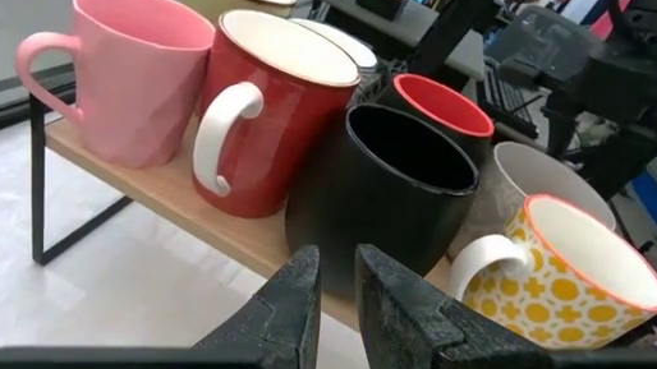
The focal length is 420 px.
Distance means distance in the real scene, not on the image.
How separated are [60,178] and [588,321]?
50.0 centimetres

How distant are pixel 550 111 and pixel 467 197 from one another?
0.201 metres

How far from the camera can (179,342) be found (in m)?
0.366

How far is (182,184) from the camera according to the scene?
0.303 m

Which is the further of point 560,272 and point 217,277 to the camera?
point 217,277

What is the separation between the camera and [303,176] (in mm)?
261

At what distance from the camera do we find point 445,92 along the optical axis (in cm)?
36.6

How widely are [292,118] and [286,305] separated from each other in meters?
0.186

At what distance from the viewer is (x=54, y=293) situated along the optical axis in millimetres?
352

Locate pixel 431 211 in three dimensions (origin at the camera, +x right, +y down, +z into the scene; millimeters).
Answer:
(53, 14, 219)

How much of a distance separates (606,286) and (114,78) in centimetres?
31.3

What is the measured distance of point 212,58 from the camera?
0.812 feet

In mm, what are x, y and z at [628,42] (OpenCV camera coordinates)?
(228, -108, 332)

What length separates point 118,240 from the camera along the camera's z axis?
42.0 cm

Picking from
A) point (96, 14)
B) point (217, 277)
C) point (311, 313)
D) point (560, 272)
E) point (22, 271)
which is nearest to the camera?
point (311, 313)

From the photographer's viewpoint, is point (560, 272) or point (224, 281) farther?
point (224, 281)

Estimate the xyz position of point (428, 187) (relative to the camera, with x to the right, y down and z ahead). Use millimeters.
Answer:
(51, 1, 215)

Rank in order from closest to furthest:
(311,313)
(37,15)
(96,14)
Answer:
(311,313), (96,14), (37,15)

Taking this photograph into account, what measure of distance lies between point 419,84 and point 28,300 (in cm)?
38.7

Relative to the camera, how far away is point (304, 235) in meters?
0.254

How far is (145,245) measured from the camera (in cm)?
43.0

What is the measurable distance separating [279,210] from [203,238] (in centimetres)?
6.2

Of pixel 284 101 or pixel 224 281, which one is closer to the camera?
pixel 284 101
